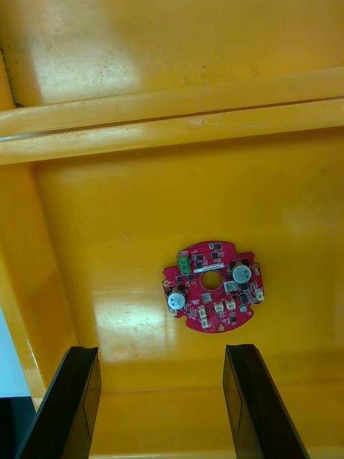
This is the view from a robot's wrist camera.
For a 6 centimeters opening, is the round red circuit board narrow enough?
nope
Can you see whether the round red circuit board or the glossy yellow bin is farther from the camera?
round red circuit board
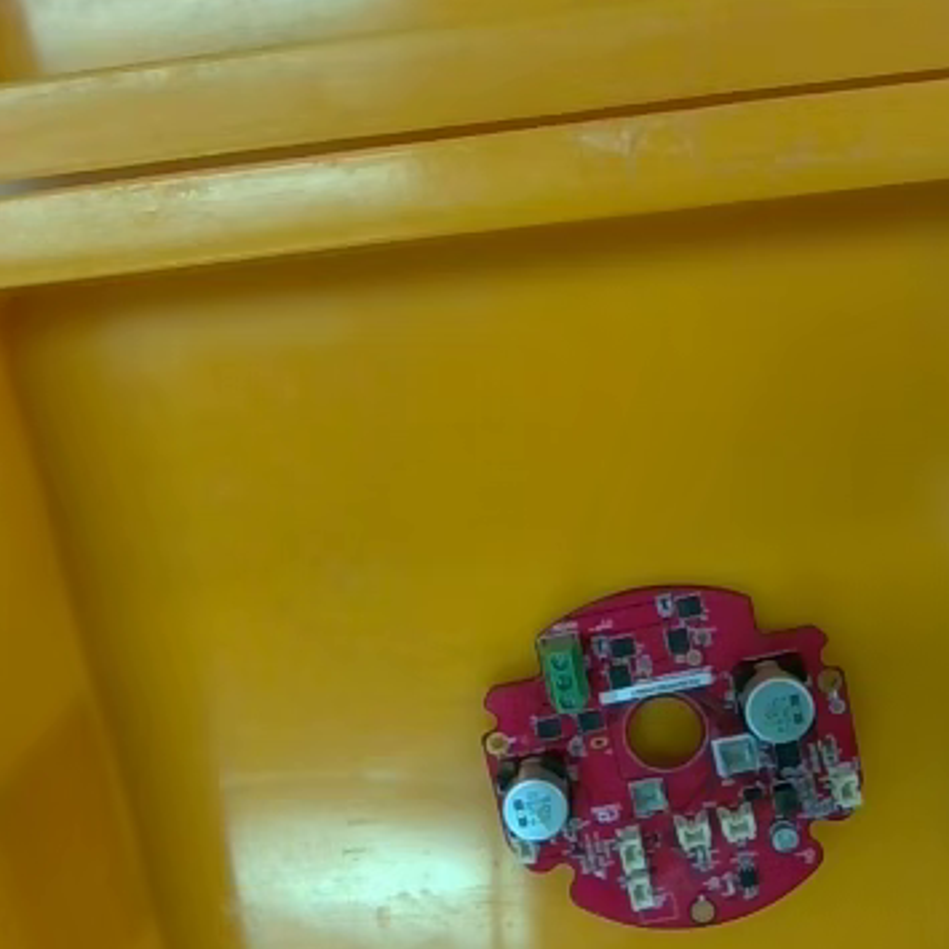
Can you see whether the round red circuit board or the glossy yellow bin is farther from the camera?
round red circuit board
